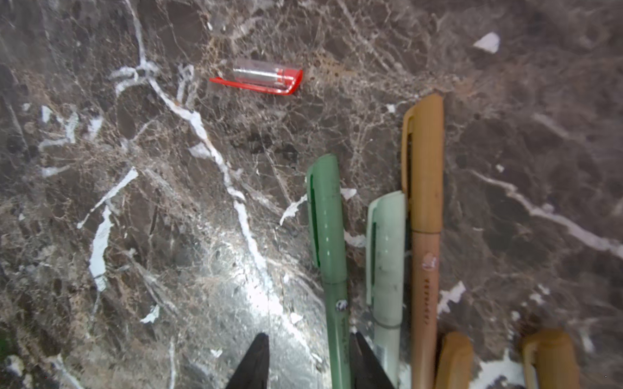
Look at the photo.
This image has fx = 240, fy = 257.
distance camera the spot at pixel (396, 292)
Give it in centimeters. 11.1cm
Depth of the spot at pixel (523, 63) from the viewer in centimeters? 11.2cm
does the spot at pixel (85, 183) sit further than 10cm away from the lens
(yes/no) yes
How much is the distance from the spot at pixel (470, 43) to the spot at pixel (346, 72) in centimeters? 6.0cm
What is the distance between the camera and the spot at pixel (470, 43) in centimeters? 11.4cm
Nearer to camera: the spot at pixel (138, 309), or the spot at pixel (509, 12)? the spot at pixel (509, 12)
